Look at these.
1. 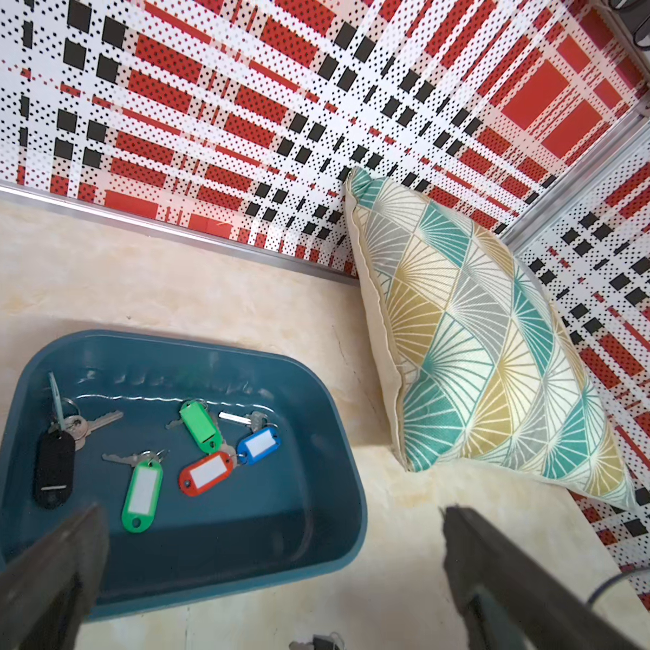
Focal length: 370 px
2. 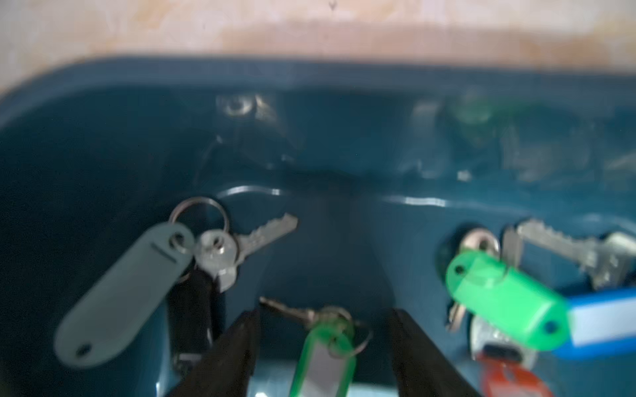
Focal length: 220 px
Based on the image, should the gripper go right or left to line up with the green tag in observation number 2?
Right
